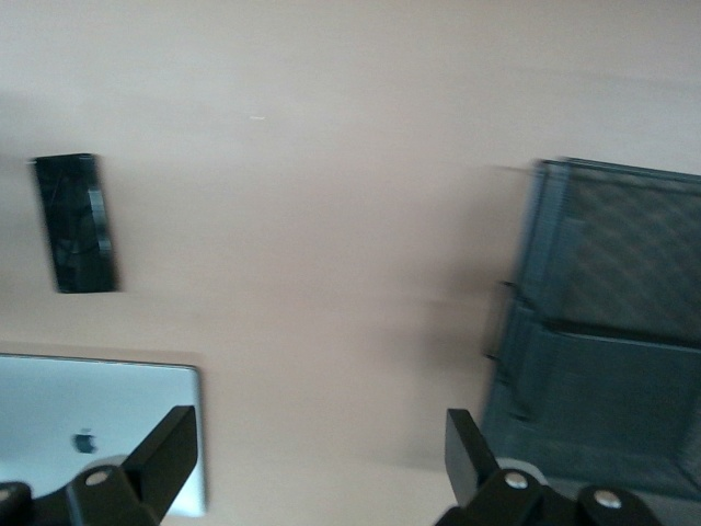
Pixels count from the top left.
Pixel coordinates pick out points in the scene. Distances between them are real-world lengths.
distance from the spot at pixel (593, 73) to the spot at pixel (639, 25)? A rough figure will do.
About 6cm.
What's the z-distance of the spot at pixel (44, 264) from the camera? A rough figure will do.
About 50cm.
Tell me the distance from the viewpoint to the spot at pixel (254, 450). A rough figure will do.
About 54cm.
The spot at pixel (639, 25): less than 32cm from camera?
No.
In this picture, how far from the camera is the spot at pixel (642, 141)? A rough figure will do.
About 43cm.
how far away is the spot at pixel (311, 175) from the camera in this shot
A rough figure will do.
About 46cm.
Check: the spot at pixel (593, 73) nearer than 90cm to camera?
Yes.
Looking at this photo, what's the depth of the spot at pixel (46, 160)? A rough figure will do.
About 47cm.
